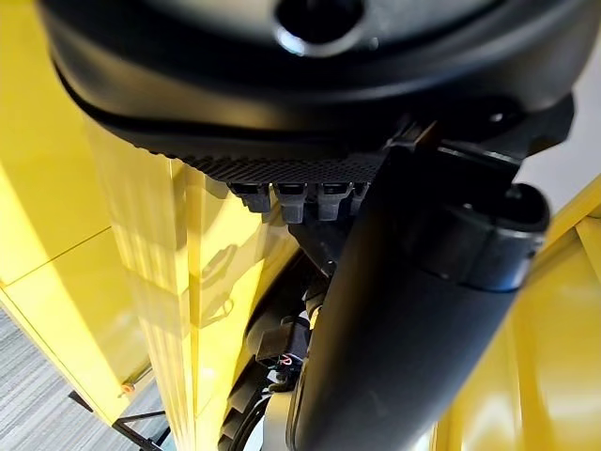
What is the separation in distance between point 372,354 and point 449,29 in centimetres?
6.9

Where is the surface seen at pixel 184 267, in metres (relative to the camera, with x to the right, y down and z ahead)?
(-0.083, 0.020, 0.184)

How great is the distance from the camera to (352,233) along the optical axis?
0.072 m

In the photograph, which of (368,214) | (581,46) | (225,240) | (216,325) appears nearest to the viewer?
(581,46)

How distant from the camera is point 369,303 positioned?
0.068 metres

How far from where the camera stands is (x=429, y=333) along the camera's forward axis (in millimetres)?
64

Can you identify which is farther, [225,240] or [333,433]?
[225,240]

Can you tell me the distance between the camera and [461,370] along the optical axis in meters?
0.068

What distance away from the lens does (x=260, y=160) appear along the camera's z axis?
3.02 inches

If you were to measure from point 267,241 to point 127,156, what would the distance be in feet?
0.461

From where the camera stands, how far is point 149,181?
14.0 cm

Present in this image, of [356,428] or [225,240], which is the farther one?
[225,240]

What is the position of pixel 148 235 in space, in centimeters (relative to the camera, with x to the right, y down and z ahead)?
(-9.7, -0.1, 16.7)

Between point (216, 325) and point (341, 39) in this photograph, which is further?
point (216, 325)

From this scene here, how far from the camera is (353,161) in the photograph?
0.070 m

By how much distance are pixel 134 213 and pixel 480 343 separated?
0.562 feet

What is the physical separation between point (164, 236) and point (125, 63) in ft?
0.423

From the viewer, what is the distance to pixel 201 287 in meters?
0.202

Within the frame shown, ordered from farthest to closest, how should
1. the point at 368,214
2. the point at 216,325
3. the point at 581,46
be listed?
the point at 216,325 → the point at 368,214 → the point at 581,46

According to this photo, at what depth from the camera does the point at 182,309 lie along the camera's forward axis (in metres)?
0.208

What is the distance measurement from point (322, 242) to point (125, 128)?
0.466ft

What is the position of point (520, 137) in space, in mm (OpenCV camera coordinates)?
(39, -19, 54)
